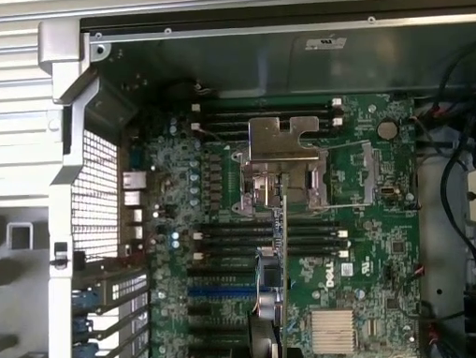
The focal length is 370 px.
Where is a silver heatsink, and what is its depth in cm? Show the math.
Position in the image: (334, 330)
Edge pixels: (333, 310), (333, 354)
Apparent size = 354 - 310 = 44 px
Actual size ≈ 4.6 cm
Distance from the camera = focal length · actual size / apparent size = 370 · 4.6 / 44 = 38.7 cm
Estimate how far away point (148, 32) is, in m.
0.26
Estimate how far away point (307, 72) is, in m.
0.34
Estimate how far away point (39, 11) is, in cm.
44.3
